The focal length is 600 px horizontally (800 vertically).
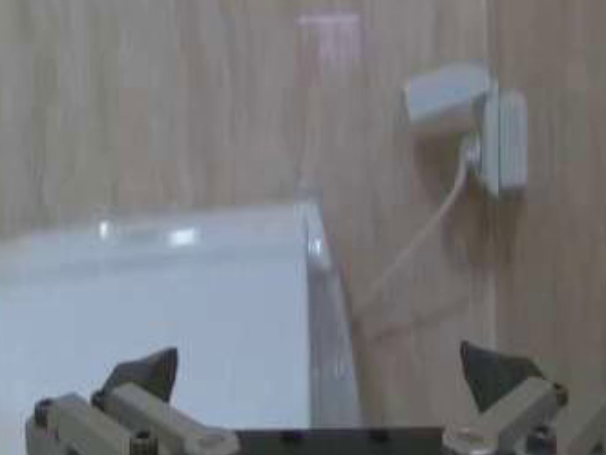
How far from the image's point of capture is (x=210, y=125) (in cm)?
81.7

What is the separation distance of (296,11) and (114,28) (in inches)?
9.98

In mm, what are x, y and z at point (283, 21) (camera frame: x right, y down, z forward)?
(-26, -215, 805)

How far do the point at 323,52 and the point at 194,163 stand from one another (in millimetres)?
216

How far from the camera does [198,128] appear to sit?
81.8 cm

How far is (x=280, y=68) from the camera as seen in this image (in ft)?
2.67

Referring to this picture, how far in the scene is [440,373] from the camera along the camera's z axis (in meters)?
0.87

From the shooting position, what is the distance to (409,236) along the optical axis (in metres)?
0.84

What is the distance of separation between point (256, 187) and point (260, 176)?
1.4cm

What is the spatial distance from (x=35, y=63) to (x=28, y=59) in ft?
0.04

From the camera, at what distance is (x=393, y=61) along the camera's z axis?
81.1cm

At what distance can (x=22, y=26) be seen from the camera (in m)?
0.80

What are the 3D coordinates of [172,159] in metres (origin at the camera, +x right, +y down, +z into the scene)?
(-0.182, -0.072, 0.822)

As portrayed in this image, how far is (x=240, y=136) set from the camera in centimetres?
82.1

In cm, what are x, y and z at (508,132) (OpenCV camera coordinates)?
(25.1, -8.8, 71.2)

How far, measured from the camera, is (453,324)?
0.85 metres
